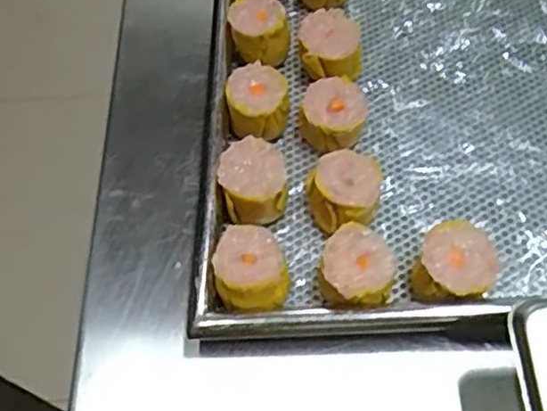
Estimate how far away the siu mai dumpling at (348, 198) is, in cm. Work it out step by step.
Edge pixels: (331, 152), (331, 235)
Real span ≈ 4.3 cm
Span in the image = 235 − 152 = 83 px
Focal length ≈ 660 px
Distance from the camera = focal length × real span / span in the image = 660 × 4.3 / 83 = 34.2 cm
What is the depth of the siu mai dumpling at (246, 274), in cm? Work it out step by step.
Edge pixels: (251, 225), (251, 312)
Real span ≈ 4.2 cm
Span in the image = 312 − 225 = 87 px
Distance from the camera = focal length × real span / span in the image = 660 × 4.2 / 87 = 31.9 cm
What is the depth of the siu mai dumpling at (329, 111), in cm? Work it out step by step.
Edge pixels: (333, 77), (333, 150)
Real span ≈ 4.1 cm
Span in the image = 150 − 77 = 73 px
Distance from the camera = focal length × real span / span in the image = 660 × 4.1 / 73 = 37.1 cm
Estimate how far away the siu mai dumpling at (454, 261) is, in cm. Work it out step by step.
Edge pixels: (411, 268), (499, 268)
Real span ≈ 4.3 cm
Span in the image = 499 − 411 = 88 px
Distance from the camera = focal length × real span / span in the image = 660 × 4.3 / 88 = 32.2 cm
